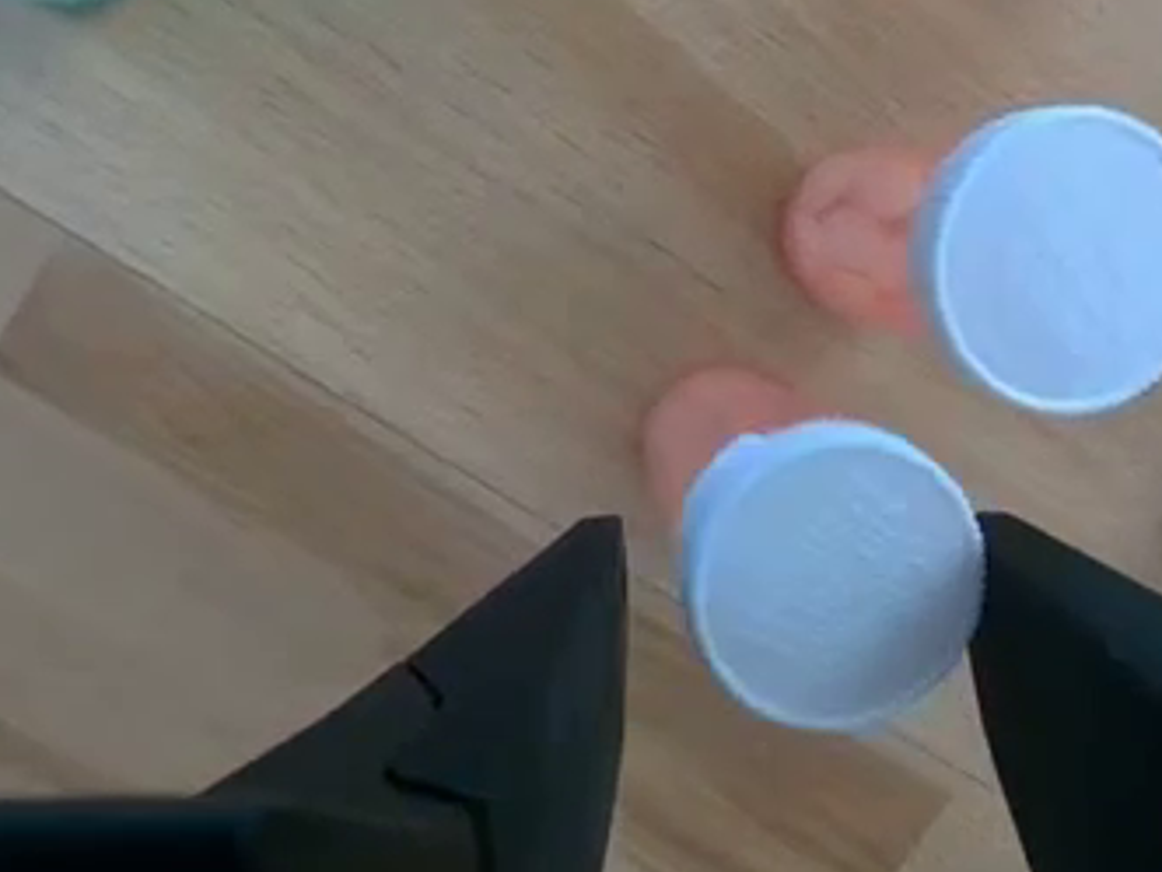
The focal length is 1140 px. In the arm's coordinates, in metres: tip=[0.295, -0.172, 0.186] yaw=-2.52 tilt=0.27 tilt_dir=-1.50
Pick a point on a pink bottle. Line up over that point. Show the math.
Pink bottle: pixel (831, 569)
Spot straight below the gripper: (813, 559)
Offset right in the picture: about -0.002 m
Offset up in the picture: about 0.004 m
Picture right, in the arm's axes = (cos(yaw), sin(yaw)) = (cos(-2.52), sin(-2.52)) = (-0.813, -0.582)
Picture up, in the arm's axes = (-sin(yaw), cos(yaw)) = (0.582, -0.813)
Move = offset right * picture right + offset up * picture up = -0.002 * (-0.813, -0.582) + 0.004 * (0.582, -0.813) = (0.004, -0.002) m
Target = tip + move = (0.295, -0.172) + (0.004, -0.002) = (0.299, -0.174) m
Length of the move = sqrt(0.004^2 + (-0.002)^2) = 0.004 m
Lined up before the move (within 0.02 m)? 0.004 < 0.02, so yes
